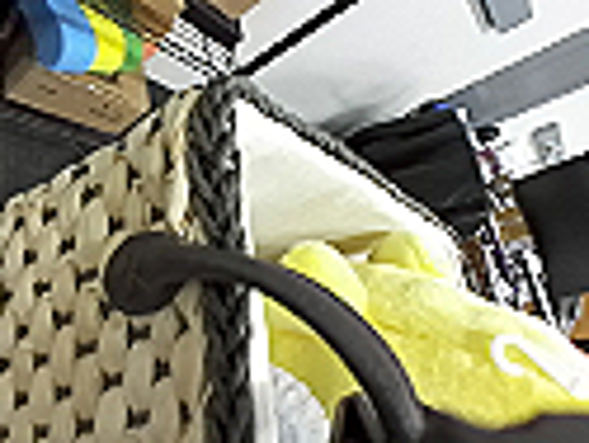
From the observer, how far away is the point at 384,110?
1.954 meters

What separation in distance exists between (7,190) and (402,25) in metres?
1.345

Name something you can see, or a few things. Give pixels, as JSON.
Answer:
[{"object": "basket", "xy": [82, 318]}, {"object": "dark loop handle", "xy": [294, 289]}]

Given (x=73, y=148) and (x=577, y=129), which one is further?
(x=577, y=129)

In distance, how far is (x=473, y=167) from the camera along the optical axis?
1465 millimetres

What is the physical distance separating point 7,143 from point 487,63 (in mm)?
1754

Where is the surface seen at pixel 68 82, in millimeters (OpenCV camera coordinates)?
(-490, -301, 922)

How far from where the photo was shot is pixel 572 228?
1907mm

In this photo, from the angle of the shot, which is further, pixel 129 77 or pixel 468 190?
pixel 468 190

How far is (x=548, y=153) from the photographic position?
8.548 feet

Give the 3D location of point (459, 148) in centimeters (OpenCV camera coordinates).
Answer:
(58.8, -26.0, 150.9)

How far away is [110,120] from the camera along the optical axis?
1.057 meters

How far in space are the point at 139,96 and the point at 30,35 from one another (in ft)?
0.813

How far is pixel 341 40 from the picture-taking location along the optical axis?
1525 mm

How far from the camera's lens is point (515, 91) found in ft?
6.616

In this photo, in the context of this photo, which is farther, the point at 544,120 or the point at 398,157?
the point at 544,120

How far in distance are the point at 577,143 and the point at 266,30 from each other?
90.95 inches

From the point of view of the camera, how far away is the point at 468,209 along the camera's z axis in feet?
4.764
